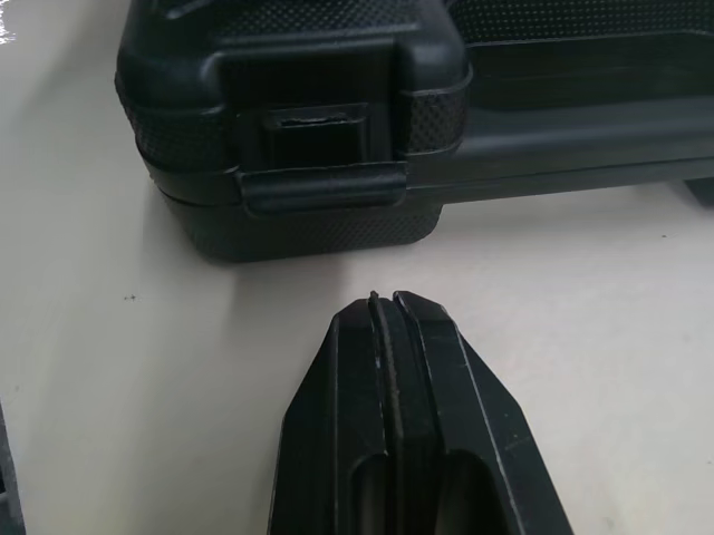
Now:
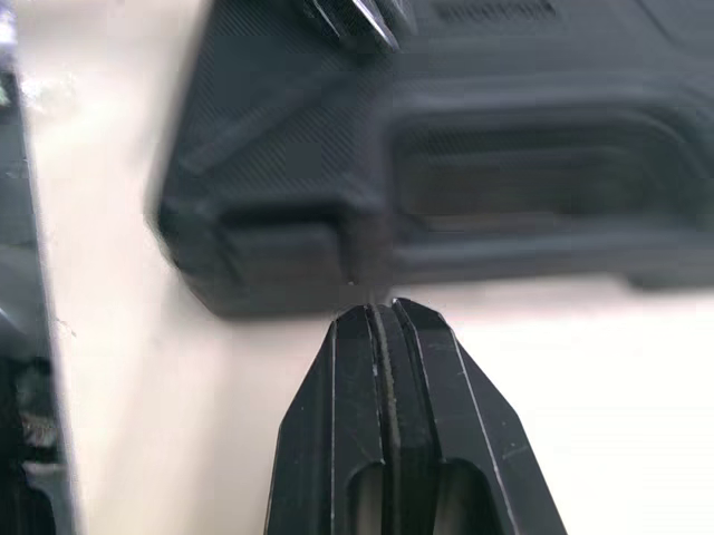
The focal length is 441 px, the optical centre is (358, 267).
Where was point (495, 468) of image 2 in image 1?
on the gripper
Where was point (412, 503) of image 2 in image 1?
on the gripper
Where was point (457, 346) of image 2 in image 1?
on the gripper
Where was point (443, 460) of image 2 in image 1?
on the gripper
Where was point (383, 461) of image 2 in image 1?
on the gripper
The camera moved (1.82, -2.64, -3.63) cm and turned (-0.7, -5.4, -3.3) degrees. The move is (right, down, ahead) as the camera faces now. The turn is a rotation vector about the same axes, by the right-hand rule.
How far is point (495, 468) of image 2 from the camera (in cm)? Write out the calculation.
Same point in image 1: it moves with the camera, so can't triangulate
Depth by eye ≈ 5.4 cm
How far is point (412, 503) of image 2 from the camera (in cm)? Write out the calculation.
Same point in image 1: it moves with the camera, so can't triangulate
Depth by eye ≈ 5.8 cm
